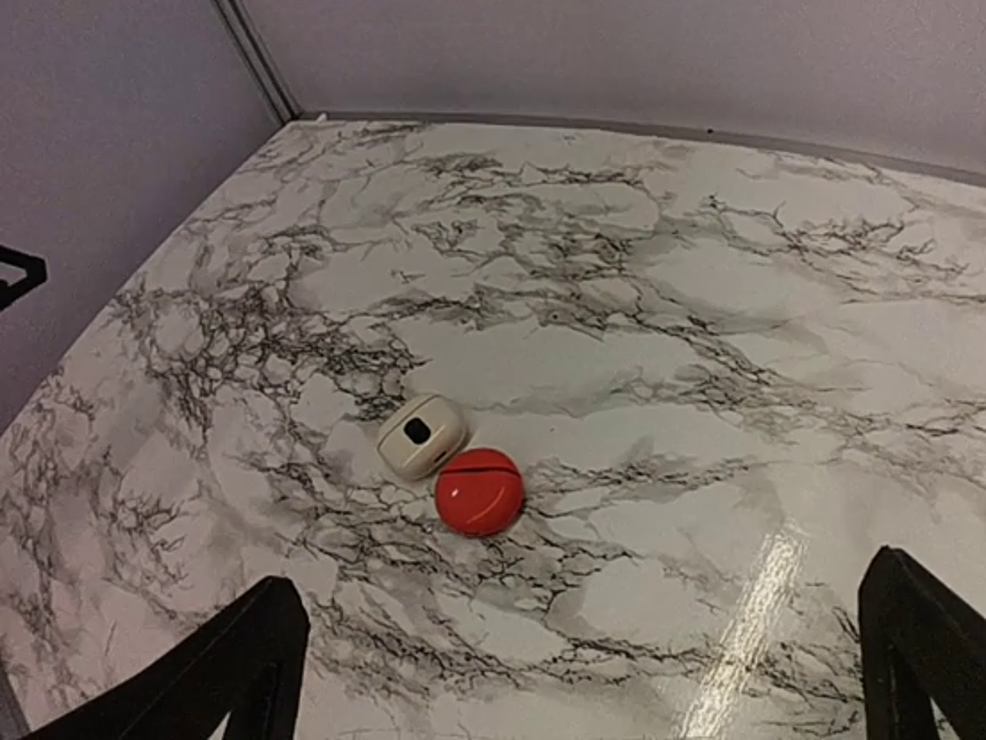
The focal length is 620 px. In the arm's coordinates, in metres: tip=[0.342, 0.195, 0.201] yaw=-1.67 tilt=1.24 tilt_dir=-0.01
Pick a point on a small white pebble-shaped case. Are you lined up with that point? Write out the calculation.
Small white pebble-shaped case: at (422, 435)
Going straight down, the gripper lands at: (669, 717)
Offset right in the picture ≈ -0.124 m
Offset up in the picture ≈ 0.159 m
Picture right, in the arm's axes = (cos(yaw), sin(yaw)) = (cos(-1.67), sin(-1.67)) = (-0.099, -0.995)
Picture up, in the arm's axes = (-sin(yaw), cos(yaw)) = (0.995, -0.099)
Move = offset right · picture right + offset up · picture up = -0.124 · (-0.099, -0.995) + 0.159 · (0.995, -0.099) = (0.170, 0.108) m
Target = tip + move = (0.342, 0.195) + (0.170, 0.108) = (0.512, 0.303) m
Distance to move = √(0.170² + 0.108²) = 0.201 m
Lined up (within 0.02 m)? 0.201 ≥ 0.02, so no
